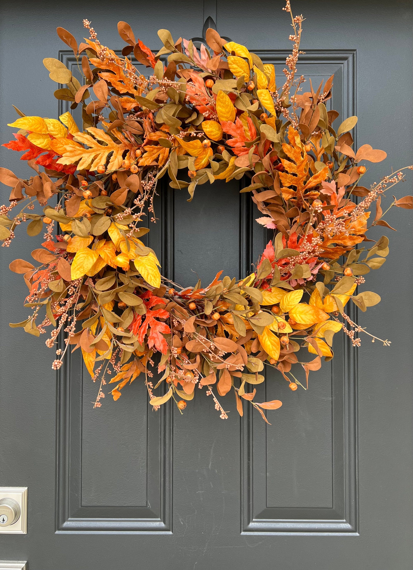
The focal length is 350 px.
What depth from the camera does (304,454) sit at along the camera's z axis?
839 millimetres

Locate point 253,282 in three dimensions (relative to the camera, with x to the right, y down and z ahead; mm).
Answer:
(90, -4, 672)

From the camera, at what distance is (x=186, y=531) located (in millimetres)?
830

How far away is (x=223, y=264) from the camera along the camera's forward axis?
85cm

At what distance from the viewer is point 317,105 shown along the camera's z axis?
2.21 ft

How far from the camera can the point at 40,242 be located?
85cm

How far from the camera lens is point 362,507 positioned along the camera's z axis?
84 centimetres

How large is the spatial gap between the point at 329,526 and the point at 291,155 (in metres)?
0.85

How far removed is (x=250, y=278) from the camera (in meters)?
0.67

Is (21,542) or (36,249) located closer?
(36,249)

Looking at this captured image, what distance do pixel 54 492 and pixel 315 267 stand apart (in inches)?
31.5

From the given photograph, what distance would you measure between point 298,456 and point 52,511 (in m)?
0.60

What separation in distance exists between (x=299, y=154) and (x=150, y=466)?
30.2 inches

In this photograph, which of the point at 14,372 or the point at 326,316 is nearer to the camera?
the point at 326,316

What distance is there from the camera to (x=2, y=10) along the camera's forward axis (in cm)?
84

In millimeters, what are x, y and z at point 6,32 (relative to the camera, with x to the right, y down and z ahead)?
(-483, -611, 847)

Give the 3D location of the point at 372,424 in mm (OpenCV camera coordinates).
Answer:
(398, 336, 843)

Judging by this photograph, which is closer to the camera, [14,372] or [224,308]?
[224,308]

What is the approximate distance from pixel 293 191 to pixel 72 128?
0.45m

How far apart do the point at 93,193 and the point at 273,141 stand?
1.19 feet

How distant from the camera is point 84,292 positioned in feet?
2.34
